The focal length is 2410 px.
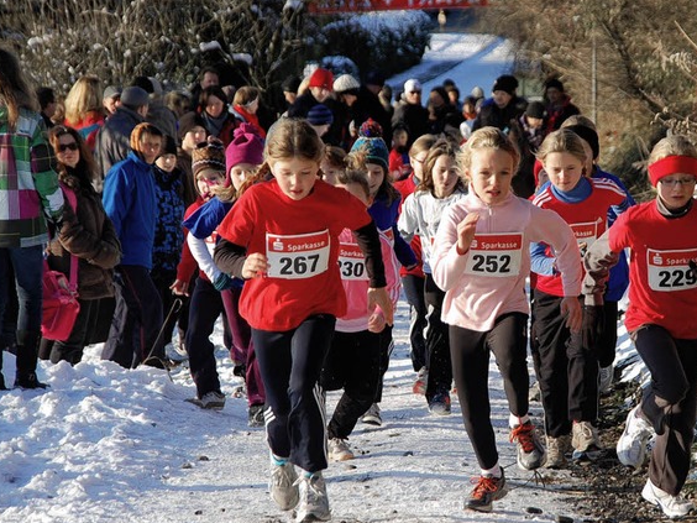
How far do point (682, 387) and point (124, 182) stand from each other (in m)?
7.89

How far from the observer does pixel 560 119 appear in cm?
3149

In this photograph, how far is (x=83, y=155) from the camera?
17.6m

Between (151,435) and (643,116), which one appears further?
(643,116)

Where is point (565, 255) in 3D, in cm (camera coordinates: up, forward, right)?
(3, 1200, 108)

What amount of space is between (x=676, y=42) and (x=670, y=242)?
19.9 metres

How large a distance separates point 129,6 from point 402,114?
1064cm

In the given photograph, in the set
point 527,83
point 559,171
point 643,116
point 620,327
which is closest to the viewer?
point 559,171

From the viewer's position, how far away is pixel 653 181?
1175 centimetres

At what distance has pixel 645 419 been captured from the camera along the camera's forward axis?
1204 centimetres

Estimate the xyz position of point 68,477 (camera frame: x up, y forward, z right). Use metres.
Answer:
(-1.13, 12.63, -1.47)

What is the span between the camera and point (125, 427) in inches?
581

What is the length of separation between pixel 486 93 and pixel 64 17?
117ft

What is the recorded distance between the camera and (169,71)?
45.7 meters

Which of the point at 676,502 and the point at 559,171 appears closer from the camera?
the point at 676,502

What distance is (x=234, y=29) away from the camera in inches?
1992

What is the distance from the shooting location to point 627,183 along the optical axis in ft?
122

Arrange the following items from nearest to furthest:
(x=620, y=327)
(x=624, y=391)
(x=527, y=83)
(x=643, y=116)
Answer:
1. (x=624, y=391)
2. (x=620, y=327)
3. (x=643, y=116)
4. (x=527, y=83)

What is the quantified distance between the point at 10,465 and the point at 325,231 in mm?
2470

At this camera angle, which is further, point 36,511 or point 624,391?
point 624,391

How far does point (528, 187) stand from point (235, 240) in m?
17.4

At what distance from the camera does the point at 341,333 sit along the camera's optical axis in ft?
45.3

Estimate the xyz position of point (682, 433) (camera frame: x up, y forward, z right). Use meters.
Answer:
(-0.83, 11.59, 1.61)
